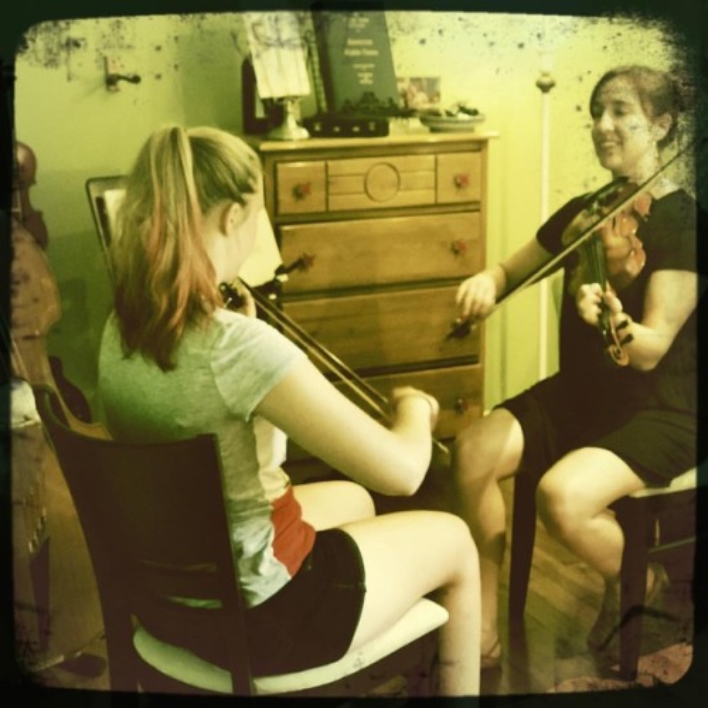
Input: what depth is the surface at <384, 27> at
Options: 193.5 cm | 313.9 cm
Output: 313.9 cm
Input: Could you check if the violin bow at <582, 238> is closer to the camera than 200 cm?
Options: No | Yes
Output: No
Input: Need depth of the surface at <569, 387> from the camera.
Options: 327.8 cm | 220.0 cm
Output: 327.8 cm
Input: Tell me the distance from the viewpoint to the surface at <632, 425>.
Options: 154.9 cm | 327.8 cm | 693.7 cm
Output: 327.8 cm
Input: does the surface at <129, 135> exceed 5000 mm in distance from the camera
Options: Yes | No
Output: No
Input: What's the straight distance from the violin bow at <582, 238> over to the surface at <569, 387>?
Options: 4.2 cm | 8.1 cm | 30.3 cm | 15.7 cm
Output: 30.3 cm
